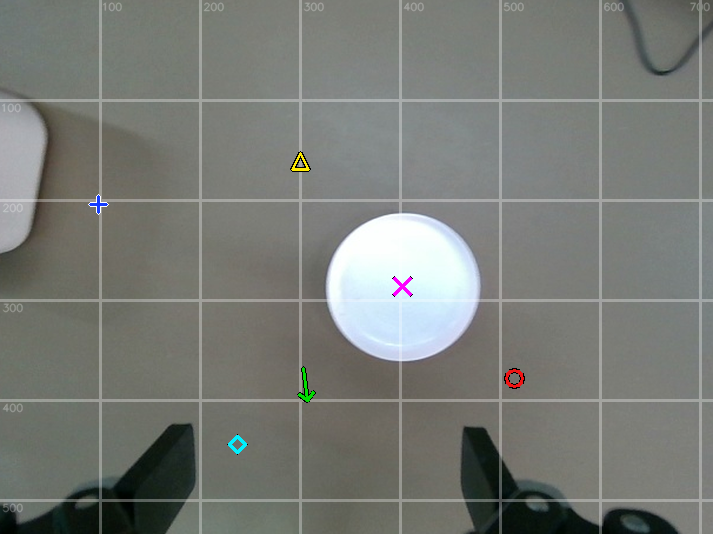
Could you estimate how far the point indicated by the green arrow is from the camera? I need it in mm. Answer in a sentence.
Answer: In this image, the depth of the point indicated by the green arrow is roughly 604 mm.
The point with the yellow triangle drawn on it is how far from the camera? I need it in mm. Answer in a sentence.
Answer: Relative to the camera, the point with the yellow triangle drawn on it sits at a depth of 563 mm.
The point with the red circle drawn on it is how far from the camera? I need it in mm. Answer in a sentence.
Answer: The z-distance from the camera to the point with the red circle drawn on it is 585 mm.
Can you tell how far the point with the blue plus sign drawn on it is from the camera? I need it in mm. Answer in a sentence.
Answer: Seen from the camera, the point with the blue plus sign drawn on it lies at a depth of 584 mm.
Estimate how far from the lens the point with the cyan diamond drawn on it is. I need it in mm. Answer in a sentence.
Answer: In camera coordinates, the point with the cyan diamond drawn on it has a depth of 619 mm.
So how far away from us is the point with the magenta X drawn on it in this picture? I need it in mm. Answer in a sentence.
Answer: The camera is separated from the point with the magenta X drawn on it by 568 mm.
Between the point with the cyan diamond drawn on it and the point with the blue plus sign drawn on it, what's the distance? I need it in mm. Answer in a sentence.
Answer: A string stretched from the point with the cyan diamond drawn on it to the point with the blue plus sign drawn on it would measure 365 mm.
